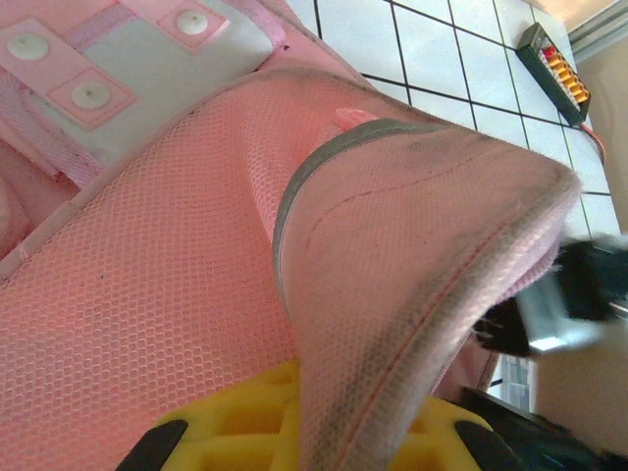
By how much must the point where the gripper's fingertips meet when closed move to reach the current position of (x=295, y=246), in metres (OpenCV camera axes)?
(-0.005, -0.032, 0.002)

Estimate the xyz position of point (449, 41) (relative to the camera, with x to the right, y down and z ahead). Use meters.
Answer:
(0.161, -0.230, 0.451)

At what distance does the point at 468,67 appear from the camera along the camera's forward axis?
0.459 metres

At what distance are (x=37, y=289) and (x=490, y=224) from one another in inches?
5.25

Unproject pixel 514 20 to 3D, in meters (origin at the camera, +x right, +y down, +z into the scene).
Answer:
(0.287, -0.308, 0.544)

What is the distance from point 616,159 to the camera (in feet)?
2.039

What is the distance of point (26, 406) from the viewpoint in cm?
11.4

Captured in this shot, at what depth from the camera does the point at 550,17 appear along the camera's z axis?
0.608 metres

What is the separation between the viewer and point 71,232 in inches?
5.21

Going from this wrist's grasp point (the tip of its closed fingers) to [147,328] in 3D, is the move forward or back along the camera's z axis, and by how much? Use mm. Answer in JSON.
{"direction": "forward", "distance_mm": 36}

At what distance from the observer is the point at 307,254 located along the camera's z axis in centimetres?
8.6

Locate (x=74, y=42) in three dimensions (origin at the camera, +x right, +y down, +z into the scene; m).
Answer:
(-0.110, -0.090, 0.177)

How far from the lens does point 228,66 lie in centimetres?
20.2

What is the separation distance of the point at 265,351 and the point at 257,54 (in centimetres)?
16.4

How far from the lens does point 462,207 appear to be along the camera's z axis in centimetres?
6.6

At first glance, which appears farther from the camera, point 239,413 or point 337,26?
point 337,26

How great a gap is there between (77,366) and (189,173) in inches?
3.09

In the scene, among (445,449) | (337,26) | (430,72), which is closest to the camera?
(445,449)

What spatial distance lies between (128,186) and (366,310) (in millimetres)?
116

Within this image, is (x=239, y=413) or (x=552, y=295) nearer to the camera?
(x=239, y=413)

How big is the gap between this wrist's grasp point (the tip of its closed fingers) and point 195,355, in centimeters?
5.6

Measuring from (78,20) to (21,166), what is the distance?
0.078m

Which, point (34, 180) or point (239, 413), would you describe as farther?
point (34, 180)

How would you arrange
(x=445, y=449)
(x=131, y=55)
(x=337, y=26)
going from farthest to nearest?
(x=337, y=26)
(x=131, y=55)
(x=445, y=449)

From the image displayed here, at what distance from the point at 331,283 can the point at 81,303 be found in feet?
0.313

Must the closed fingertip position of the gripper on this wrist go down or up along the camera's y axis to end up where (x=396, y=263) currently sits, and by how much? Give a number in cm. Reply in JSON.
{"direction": "up", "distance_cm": 3.0}

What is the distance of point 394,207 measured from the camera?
7.5 centimetres
